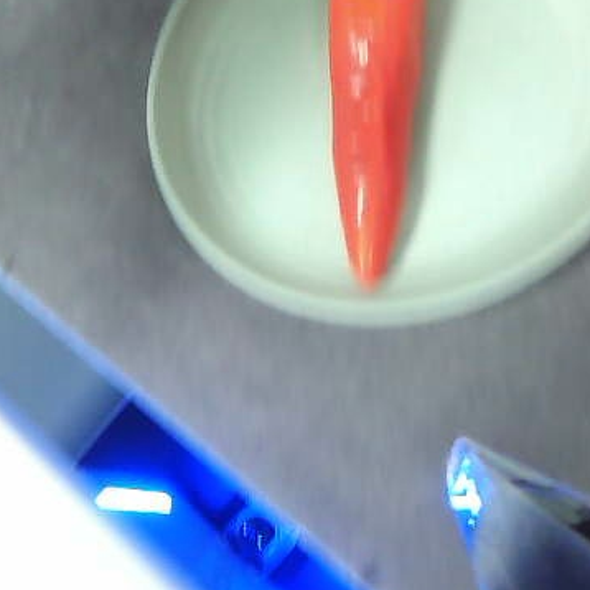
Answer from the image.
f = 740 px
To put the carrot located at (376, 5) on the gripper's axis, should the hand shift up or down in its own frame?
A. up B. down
A

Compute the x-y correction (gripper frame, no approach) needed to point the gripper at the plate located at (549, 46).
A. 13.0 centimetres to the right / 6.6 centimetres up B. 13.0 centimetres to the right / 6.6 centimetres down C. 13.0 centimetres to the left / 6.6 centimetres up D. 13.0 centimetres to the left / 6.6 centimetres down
A

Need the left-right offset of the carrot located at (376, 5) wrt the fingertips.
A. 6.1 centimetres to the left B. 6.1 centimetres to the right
B

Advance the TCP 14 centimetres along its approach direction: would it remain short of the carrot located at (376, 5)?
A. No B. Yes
B

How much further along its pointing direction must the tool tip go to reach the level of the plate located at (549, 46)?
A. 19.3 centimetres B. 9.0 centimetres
A

